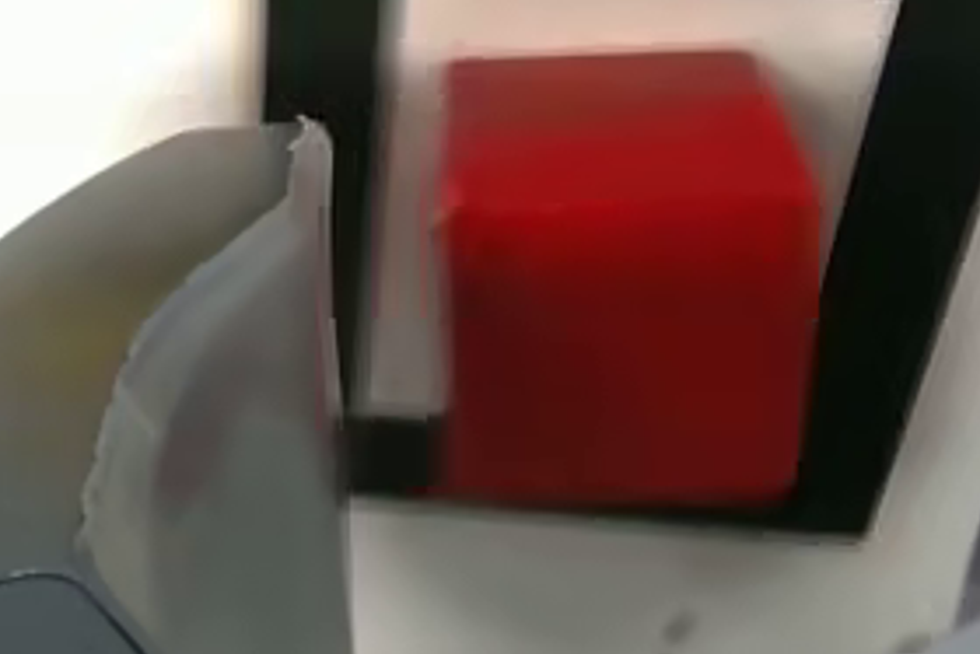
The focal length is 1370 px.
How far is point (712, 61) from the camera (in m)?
0.17
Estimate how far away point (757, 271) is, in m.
0.14
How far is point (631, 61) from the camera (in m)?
0.17
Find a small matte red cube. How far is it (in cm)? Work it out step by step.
Position in the image: (631, 201)
Edge pixels: (446, 282), (817, 276)
Size in the image = sqrt((817 - 446)^2 + (282 - 276)^2) = 371 px
Actual size: about 3.9 cm
Distance from the camera = focal length * actual size / size in the image = 1370 * 3.9 / 371 = 14.4 cm
